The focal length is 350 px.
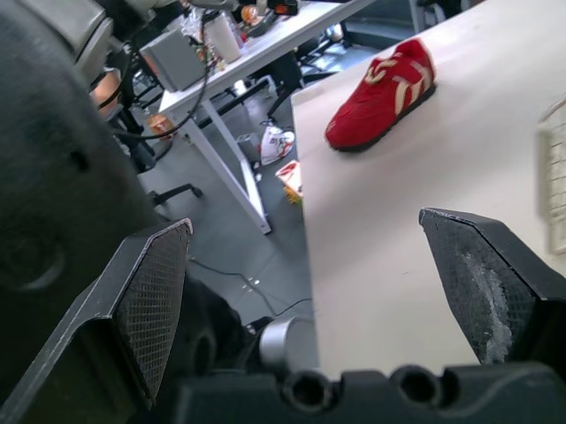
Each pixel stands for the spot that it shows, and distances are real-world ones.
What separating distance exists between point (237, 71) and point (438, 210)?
1098mm

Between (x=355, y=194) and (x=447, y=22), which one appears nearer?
(x=355, y=194)

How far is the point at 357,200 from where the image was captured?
361 mm

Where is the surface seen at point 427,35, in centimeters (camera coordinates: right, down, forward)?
(23.7, -28.8, 56.0)

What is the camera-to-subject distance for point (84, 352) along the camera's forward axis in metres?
0.06

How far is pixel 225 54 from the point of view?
3.755 feet

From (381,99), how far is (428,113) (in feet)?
0.21

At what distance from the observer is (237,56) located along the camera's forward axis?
1.16 metres

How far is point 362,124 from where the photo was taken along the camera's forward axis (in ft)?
1.30

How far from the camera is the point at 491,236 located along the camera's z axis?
73 millimetres

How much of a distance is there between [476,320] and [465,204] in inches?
9.77

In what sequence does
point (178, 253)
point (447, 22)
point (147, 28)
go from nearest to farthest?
point (178, 253) < point (147, 28) < point (447, 22)

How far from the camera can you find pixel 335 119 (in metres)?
0.43

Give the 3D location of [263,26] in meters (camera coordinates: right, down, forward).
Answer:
(-0.068, -0.681, 1.258)

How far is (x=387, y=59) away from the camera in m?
0.41

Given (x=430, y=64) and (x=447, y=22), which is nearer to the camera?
(x=430, y=64)

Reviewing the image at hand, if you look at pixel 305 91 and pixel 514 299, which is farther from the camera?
pixel 305 91

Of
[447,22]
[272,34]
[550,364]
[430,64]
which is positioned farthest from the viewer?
[272,34]

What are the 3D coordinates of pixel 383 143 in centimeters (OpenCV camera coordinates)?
(11.9, -8.1, 40.9)

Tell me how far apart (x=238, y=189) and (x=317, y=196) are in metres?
0.99

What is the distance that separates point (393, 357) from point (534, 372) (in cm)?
20.4

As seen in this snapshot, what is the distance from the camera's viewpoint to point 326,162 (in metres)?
0.44

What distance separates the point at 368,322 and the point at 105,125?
22.9 centimetres
